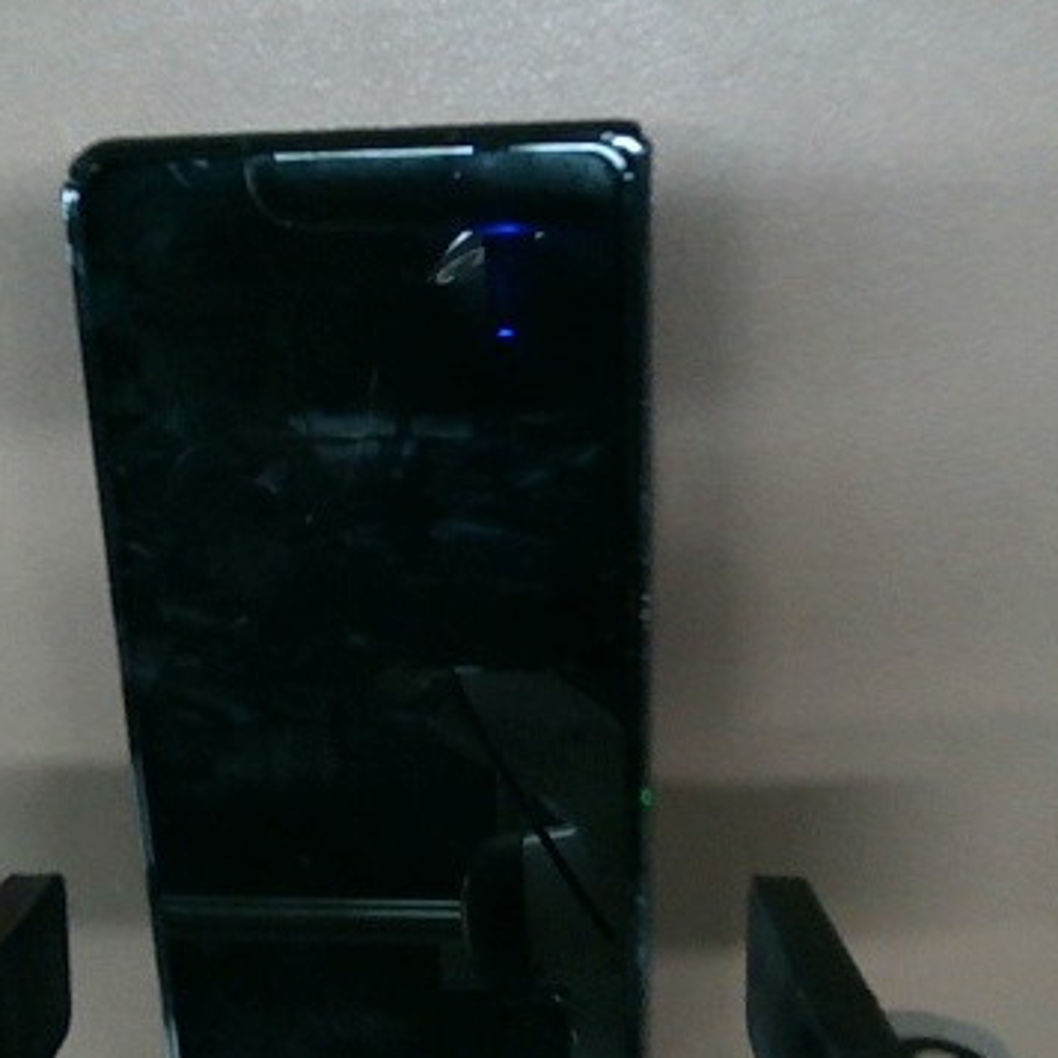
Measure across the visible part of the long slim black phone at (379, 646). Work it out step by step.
Actual size ≈ 6.6 cm
Edge pixels: (121, 649), (650, 644)
Apparent size = √((650 - 121)² + (649 - 644)²) = 529 px
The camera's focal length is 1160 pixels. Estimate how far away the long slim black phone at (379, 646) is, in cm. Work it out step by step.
Distance = focal length × actual size / apparent size = 1160 × 6.6 / 529 = 14.5 cm
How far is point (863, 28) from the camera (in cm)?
13.9
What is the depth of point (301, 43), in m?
0.141
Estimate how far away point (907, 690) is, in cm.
16.4
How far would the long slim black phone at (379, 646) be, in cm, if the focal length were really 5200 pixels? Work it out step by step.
Distance = focal length × actual size / apparent size = 5200 × 6.6 / 529 = 64.9 cm
